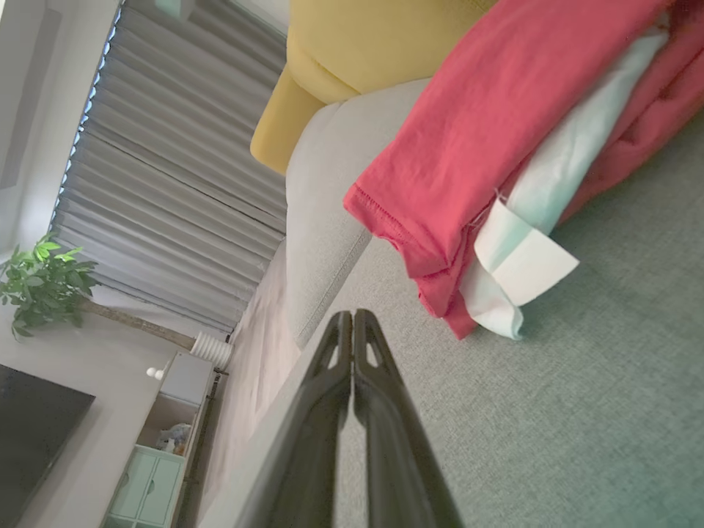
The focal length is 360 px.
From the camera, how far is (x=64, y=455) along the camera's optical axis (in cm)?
210.4

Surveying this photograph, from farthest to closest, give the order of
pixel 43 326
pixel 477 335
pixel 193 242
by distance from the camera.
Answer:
pixel 193 242 → pixel 43 326 → pixel 477 335

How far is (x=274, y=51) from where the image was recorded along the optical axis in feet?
10.624

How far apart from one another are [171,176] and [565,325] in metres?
3.854

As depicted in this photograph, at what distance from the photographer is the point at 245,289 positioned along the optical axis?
3.959m

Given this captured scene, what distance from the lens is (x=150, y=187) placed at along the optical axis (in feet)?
11.350

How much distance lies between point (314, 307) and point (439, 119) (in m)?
0.472

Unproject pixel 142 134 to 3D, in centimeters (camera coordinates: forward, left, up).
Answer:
(329.8, 188.5, 116.3)

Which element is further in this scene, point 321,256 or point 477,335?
point 321,256

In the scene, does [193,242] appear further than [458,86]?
Yes

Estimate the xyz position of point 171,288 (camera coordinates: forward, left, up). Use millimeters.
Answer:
(3836, 1939, -265)

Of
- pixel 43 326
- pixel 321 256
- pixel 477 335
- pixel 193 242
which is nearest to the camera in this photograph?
pixel 477 335

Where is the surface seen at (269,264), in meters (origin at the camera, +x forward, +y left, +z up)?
(3.856, 0.880, -0.007)

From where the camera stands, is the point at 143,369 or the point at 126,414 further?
the point at 143,369

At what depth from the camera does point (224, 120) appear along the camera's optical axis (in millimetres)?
3360

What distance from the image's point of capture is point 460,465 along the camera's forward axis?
0.161m

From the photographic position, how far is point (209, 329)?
4029 mm

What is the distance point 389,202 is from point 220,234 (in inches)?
147.81

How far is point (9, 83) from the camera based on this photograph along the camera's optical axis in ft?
8.419

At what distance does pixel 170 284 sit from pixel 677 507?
4.243 meters

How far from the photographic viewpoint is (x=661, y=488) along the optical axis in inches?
4.01

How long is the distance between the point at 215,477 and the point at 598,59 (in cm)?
247.7

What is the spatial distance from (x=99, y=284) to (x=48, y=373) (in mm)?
1355
